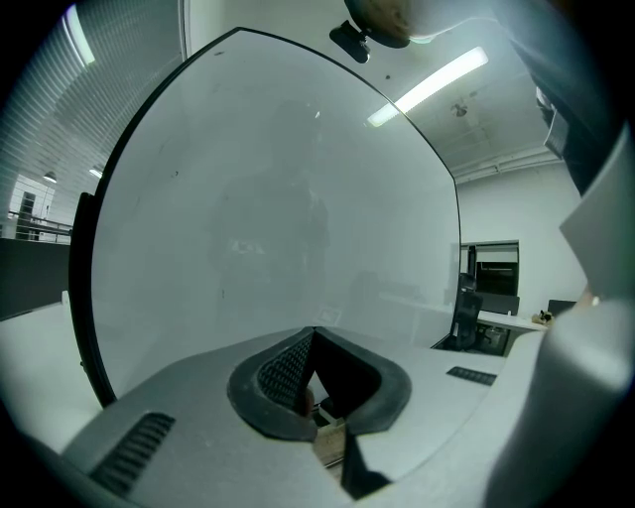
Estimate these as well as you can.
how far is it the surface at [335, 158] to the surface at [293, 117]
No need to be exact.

4 inches.

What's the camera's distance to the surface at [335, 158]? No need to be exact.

8 inches.

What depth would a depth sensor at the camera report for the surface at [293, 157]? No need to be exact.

7 inches.

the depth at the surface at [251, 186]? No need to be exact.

6 inches.

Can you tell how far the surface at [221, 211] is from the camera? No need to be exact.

6 inches.

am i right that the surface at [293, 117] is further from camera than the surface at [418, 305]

No.

